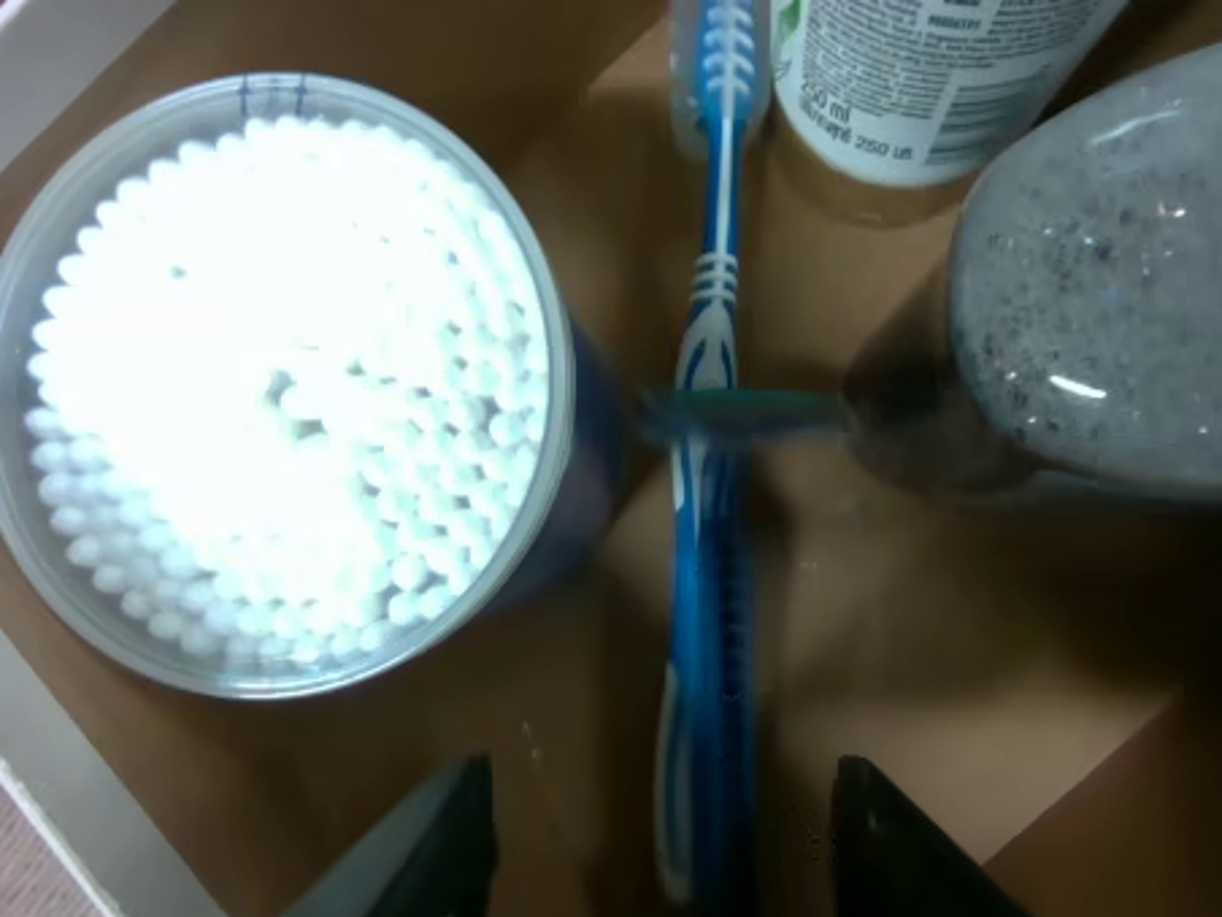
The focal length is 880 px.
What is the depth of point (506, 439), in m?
0.115
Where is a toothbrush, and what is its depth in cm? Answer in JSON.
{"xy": [704, 780], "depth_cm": 17.6}
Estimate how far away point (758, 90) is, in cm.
17.6
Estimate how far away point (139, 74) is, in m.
0.112
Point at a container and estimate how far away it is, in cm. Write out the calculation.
Location: (1, 380)
Edge pixels: (130, 118), (408, 656)
Size in the image = √((408 - 130)² + (656 - 118)²) = 606 px
Physical size ≈ 8.0 cm
Distance = focal length × physical size / size in the image = 880 × 8.0 / 606 = 11.6 cm
